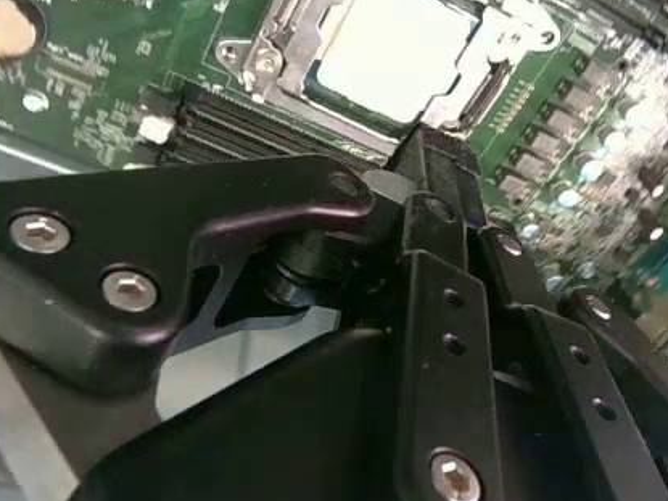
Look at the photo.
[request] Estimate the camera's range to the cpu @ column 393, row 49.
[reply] It's 0.207 m away.
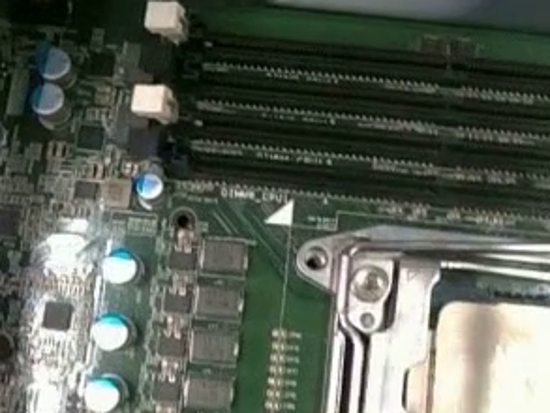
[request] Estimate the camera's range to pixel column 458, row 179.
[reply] It's 0.183 m away.
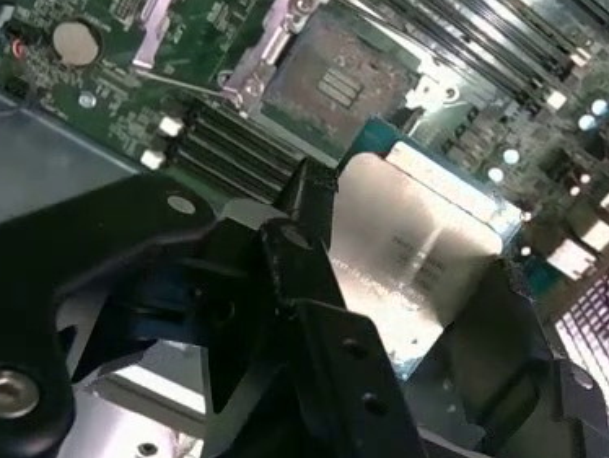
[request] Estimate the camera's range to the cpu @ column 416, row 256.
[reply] It's 0.152 m away.
